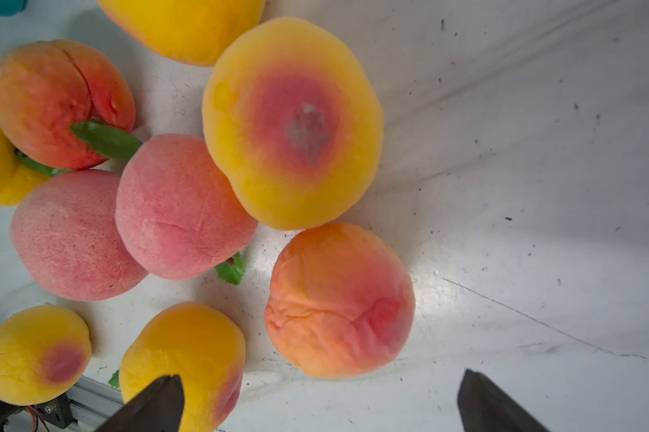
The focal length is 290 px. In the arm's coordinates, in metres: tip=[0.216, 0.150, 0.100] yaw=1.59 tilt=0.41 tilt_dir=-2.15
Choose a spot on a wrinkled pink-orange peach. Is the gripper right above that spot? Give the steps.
Wrinkled pink-orange peach: pixel (53, 84)
Going straight down, the gripper lands at: (336, 357)
Gap right in the picture ≈ -0.160 m
Gap up in the picture ≈ 0.104 m
Picture right, in the arm's axes = (cos(yaw), sin(yaw)) = (cos(1.59), sin(1.59)) = (-0.019, 1.000)
Picture up, in the arm's axes = (-sin(yaw), cos(yaw)) = (-1.000, -0.019)
Move = gap right × picture right + gap up × picture up = -0.160 × (-0.019, 1.000) + 0.104 × (-1.000, -0.019) = (-0.101, -0.162) m
Goal = tip + move = (0.216, 0.150) + (-0.101, -0.162) = (0.115, -0.012) m
Distance to move = √((-0.101)² + (-0.162)²) = 0.191 m
Lined up (within 0.02 m)? 0.191 ≥ 0.02, so no
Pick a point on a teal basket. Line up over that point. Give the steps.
Teal basket: pixel (4, 1)
Going straight down, the gripper lands at: (336, 357)
Gap right in the picture ≈ -0.256 m
Gap up in the picture ≈ 0.166 m
Picture right, in the arm's axes = (cos(yaw), sin(yaw)) = (cos(1.59), sin(1.59)) = (-0.019, 1.000)
Picture up, in the arm's axes = (-sin(yaw), cos(yaw)) = (-1.000, -0.019)
Move = gap right × picture right + gap up × picture up = -0.256 × (-0.019, 1.000) + 0.166 × (-1.000, -0.019) = (-0.161, -0.259) m
Goal = tip + move = (0.216, 0.150) + (-0.161, -0.259) = (0.055, -0.109) m
Distance to move = √((-0.161)² + (-0.259)²) = 0.305 m
Lined up before moving (within 0.02 m)? 0.305 ≥ 0.02, so no
